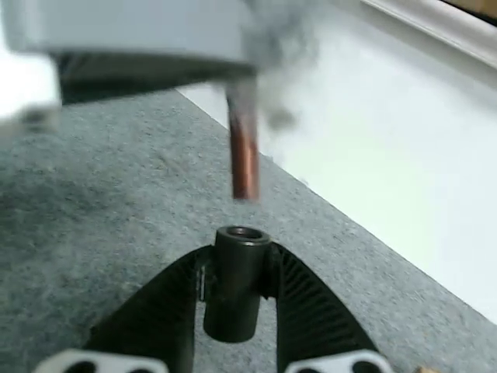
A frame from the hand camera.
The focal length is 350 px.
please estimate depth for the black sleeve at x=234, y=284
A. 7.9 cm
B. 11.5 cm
B
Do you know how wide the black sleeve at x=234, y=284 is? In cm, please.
2.1 cm
